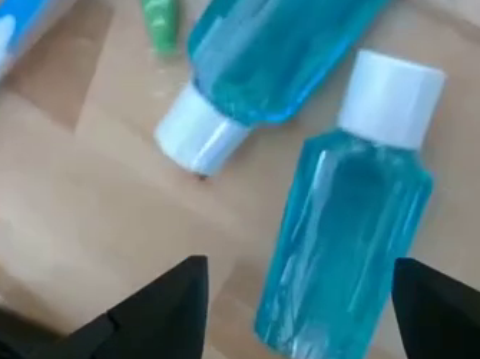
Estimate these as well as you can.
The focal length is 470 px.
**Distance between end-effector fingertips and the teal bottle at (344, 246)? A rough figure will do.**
2 cm.

